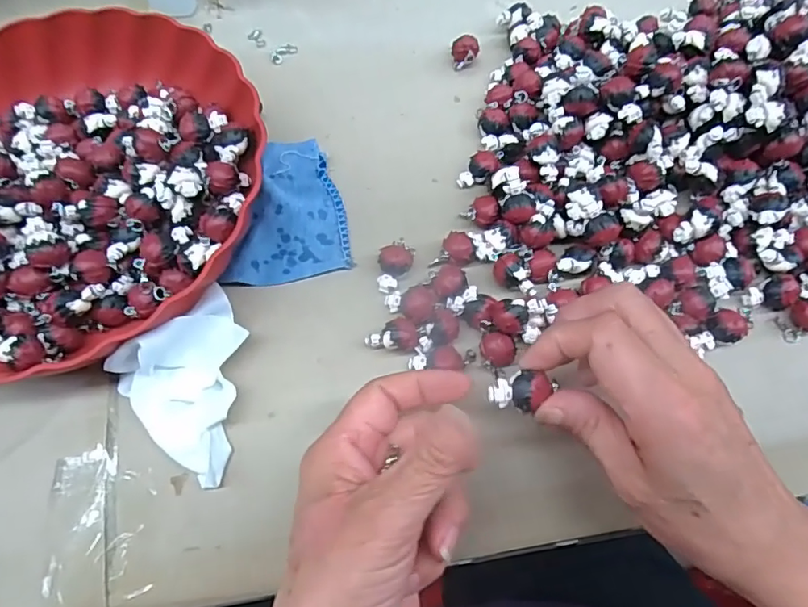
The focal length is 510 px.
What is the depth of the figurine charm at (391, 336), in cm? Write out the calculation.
Opposite edges: (365, 338), (417, 343)
Physical size: about 3.0 cm
Apparent size = sqrt((417 - 365)^2 + (343 - 338)^2) = 52 px
Distance from the camera = focal length * physical size / apparent size = 510 * 3.0 / 52 = 29.4 cm
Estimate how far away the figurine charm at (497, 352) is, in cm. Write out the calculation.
Opposite edges: (479, 349), (516, 349)
Physical size: about 2.1 cm
Apparent size = 516 - 479 = 37 px
Distance from the camera = focal length * physical size / apparent size = 510 * 2.1 / 37 = 28.9 cm
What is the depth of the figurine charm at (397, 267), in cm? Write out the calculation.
Opposite edges: (394, 241), (394, 291)
Physical size: about 3.0 cm
Apparent size = 291 - 241 = 50 px
Distance from the camera = focal length * physical size / apparent size = 510 * 3.0 / 50 = 30.6 cm
